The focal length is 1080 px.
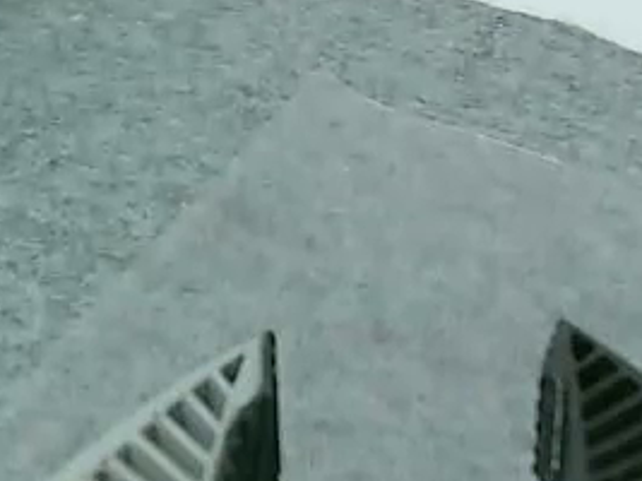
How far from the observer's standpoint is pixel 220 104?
1.287 ft

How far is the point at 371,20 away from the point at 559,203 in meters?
0.13

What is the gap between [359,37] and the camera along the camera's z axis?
0.44m

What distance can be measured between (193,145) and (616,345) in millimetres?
155

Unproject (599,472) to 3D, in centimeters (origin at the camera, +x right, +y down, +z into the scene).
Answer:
(2.7, 2.3, 10.7)

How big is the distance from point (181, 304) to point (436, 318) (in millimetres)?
75

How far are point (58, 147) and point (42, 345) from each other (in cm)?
8.9

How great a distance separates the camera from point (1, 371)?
0.29 metres

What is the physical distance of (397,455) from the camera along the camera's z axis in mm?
282

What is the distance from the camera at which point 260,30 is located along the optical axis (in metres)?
0.44

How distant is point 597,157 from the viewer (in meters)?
0.40

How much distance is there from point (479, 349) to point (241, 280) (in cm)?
7.3

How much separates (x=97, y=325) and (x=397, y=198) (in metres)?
0.11

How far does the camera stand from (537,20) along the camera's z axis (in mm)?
470

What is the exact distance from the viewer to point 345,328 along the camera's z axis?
315 mm

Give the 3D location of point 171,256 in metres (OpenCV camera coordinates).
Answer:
(-0.045, 0.005, 0.329)

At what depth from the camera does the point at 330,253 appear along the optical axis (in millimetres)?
339

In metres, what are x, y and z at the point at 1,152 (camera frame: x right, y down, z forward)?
(-0.104, -0.029, 0.357)
